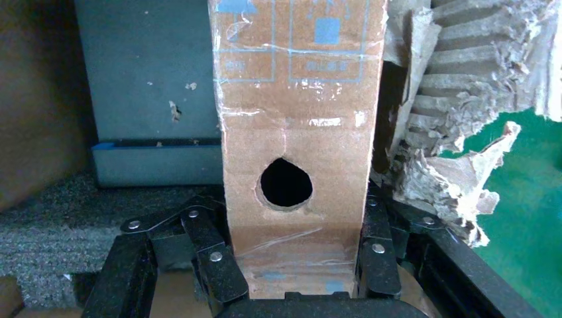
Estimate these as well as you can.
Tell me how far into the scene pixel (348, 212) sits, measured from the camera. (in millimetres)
About 101mm

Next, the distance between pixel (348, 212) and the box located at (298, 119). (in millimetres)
About 38mm

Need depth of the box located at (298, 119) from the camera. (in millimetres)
About 89mm

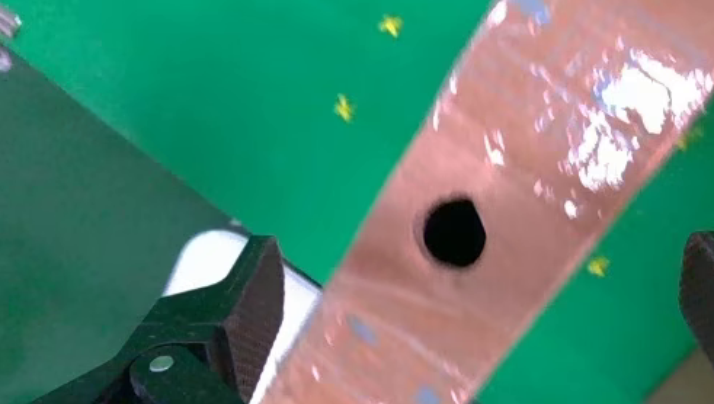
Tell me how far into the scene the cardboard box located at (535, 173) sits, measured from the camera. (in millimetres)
About 144mm

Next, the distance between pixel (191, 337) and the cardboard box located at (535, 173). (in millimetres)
About 82mm

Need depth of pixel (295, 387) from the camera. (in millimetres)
About 192mm

